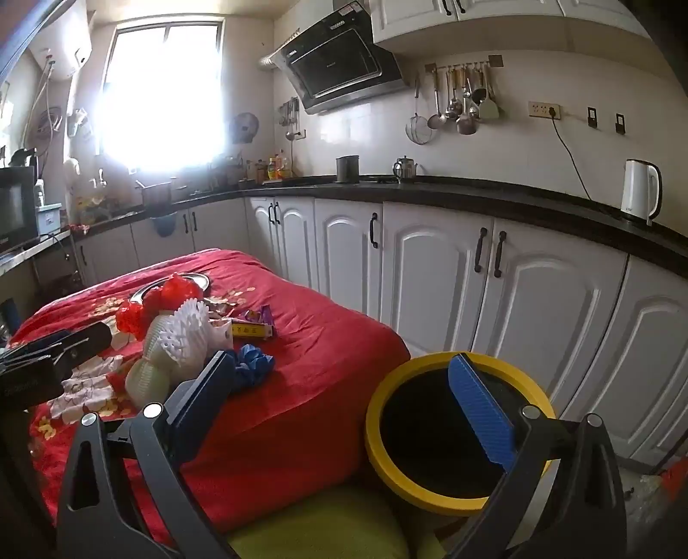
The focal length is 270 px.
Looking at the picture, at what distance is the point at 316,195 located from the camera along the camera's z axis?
3.631ft

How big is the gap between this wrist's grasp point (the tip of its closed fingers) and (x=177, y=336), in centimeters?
15.9

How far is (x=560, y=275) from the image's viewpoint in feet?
1.592

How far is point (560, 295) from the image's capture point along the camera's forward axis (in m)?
0.497

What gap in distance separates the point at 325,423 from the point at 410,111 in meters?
1.473

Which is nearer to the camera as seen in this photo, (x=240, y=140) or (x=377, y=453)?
(x=377, y=453)

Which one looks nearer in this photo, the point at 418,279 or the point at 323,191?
the point at 418,279

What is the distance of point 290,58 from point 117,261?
69.78 inches

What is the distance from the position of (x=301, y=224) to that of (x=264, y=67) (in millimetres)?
1939

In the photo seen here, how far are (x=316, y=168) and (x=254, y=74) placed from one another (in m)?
1.290

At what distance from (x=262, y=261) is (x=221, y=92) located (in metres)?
1.636

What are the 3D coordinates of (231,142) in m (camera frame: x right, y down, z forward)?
(-0.975, -1.235, 1.934)

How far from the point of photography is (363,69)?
44.59 inches

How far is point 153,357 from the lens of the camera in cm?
23.2

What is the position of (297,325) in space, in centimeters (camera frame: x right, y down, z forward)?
(-6.8, 6.6, 39.7)

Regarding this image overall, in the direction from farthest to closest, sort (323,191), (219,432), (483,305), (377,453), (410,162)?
1. (410,162)
2. (323,191)
3. (483,305)
4. (377,453)
5. (219,432)

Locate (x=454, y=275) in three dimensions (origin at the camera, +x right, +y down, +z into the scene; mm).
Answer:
(337, -20, 739)

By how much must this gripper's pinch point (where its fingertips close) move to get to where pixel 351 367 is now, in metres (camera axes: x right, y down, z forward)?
(0.011, 0.069, 0.189)

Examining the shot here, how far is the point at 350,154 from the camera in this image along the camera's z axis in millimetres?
1619

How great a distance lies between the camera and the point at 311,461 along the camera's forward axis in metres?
0.222

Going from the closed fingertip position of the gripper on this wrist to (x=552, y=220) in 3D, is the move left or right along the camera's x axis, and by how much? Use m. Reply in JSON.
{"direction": "right", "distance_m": 0.490}

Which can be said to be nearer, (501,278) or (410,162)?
(501,278)

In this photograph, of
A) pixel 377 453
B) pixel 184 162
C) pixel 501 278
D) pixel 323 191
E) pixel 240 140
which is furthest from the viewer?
pixel 240 140

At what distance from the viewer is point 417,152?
49.58 inches

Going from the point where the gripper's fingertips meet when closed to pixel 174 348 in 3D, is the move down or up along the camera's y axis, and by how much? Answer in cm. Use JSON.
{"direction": "down", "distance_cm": 2.0}

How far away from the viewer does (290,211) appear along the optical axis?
4.327 ft
